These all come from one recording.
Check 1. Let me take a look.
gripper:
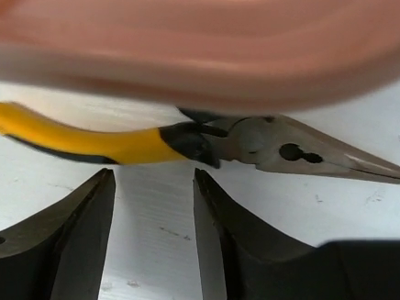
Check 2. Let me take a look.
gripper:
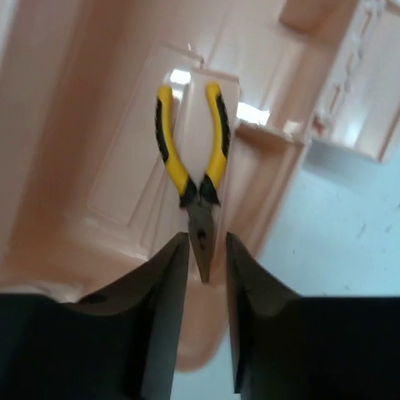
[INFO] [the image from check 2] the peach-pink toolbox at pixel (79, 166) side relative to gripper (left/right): left
